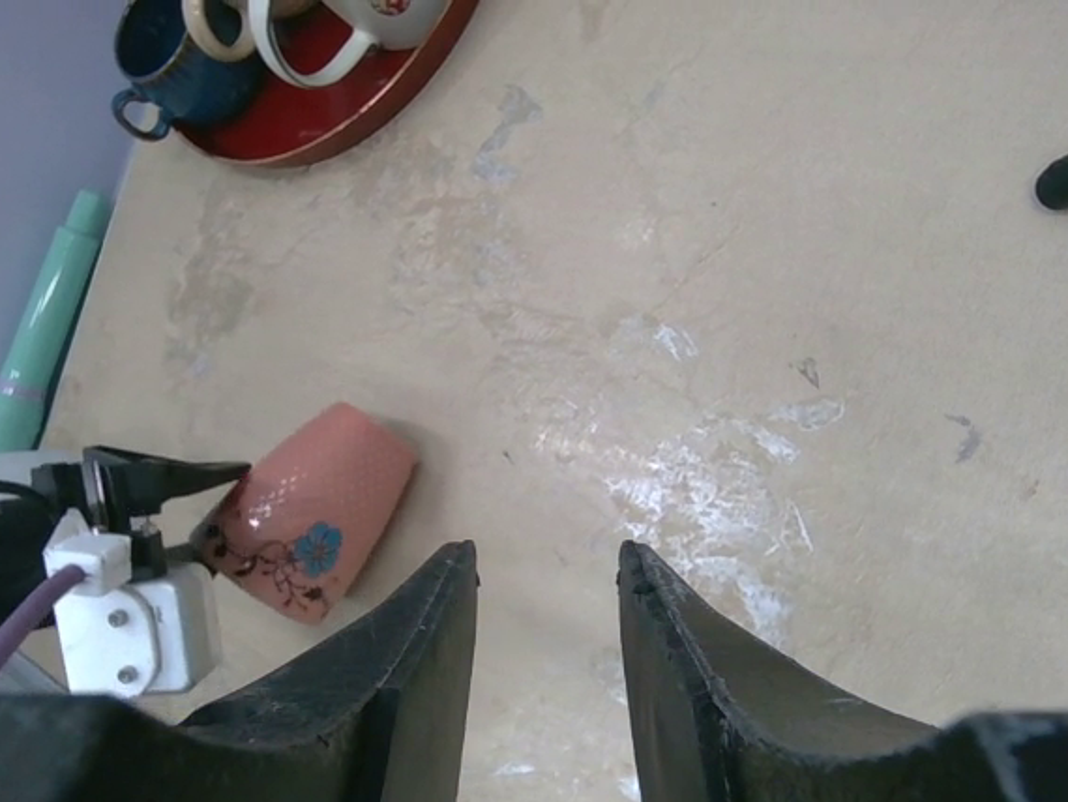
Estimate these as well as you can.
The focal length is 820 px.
<question>When you look at this photo, can you tell me which of the two, the pink mug or the red plate, is positioned farther away from the camera that took it?
A. the pink mug
B. the red plate</question>
<answer>B</answer>
<question>Grasp planning: width of the pink mug?
A. 0.111 m
B. 0.169 m
C. 0.257 m
D. 0.073 m</question>
<answer>D</answer>
<question>Sanity check: how long is the pink mug really?
A. 0.068 m
B. 0.107 m</question>
<answer>B</answer>
